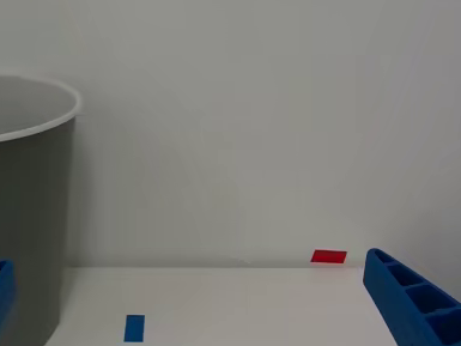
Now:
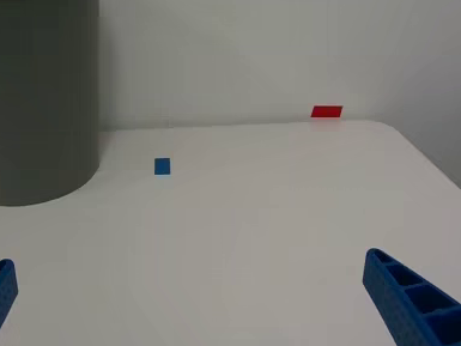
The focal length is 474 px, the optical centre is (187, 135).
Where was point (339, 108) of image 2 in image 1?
[343, 253]
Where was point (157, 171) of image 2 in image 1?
[128, 337]
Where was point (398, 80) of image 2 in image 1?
[410, 227]
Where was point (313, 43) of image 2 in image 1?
[316, 183]
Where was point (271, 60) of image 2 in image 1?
[268, 199]
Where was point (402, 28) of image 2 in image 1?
[417, 171]
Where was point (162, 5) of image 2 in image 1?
[148, 134]
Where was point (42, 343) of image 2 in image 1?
out of view
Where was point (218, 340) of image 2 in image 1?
out of view
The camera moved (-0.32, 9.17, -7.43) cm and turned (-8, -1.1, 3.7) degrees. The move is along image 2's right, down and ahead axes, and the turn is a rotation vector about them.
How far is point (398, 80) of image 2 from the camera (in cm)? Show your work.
Match in image 1: (410, 227)
Lens distortion: small
With the camera's turn undone = (410, 227) rotated by (8, 1.1, -3.7) degrees = (421, 146)
Parallax in y = 146 - 80 = 66 px
Pixels from centre = 146 - 135 = 11 px
Depth = (focal length * move down - pixels from centre * move ahead) / parallax = (474 * 9.17 - 11 * (-7.43)) / 66 = (4346.58 - (-81.73)) / 66 = 4428.31 / 66 = 67.1 cm
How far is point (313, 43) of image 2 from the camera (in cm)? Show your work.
Match in image 1: (316, 183)
Lens distortion: small
With the camera's turn undone = (316, 183) rotated by (8, 1.1, -3.7) degrees = (326, 108)
Parallax in y = 108 - 43 = 65 px
Pixels from centre = 108 - 135 = -27 px
Depth = (focal length * move down - pixels from centre * move ahead) / parallax = (474 * 9.17 - (-27) * (-7.43)) / 65 = (4346.58 - 200.61) / 65 = 4145.97 / 65 = 63.8 cm
